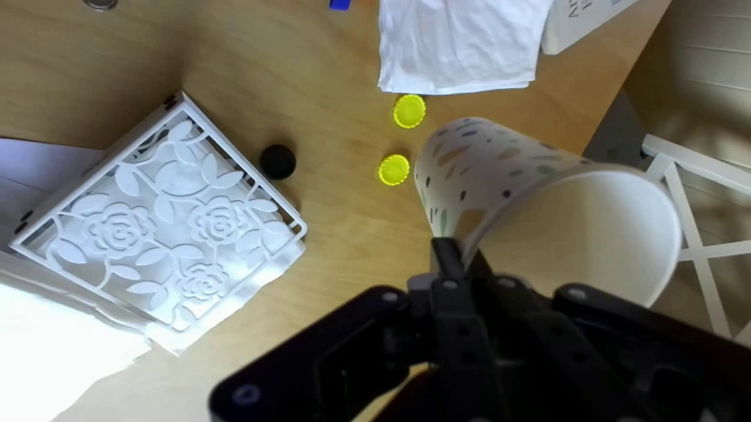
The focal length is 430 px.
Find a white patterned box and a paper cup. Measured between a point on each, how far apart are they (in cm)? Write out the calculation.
White patterned box: at (171, 232), depth ~ 35.4 cm
Paper cup: at (567, 218), depth ~ 19.2 cm
Gap in the image plane ~ 25.5 cm
Depth gap = 35.4 - 19.2 = 16.2 cm
Straight-line distance = sqrt(gap in the image plane**2 + depth gap**2) = sqrt(25.5**2 + 16.2**2) = 30.2 cm
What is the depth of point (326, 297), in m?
0.490
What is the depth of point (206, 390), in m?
0.484
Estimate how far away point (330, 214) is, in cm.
44.5
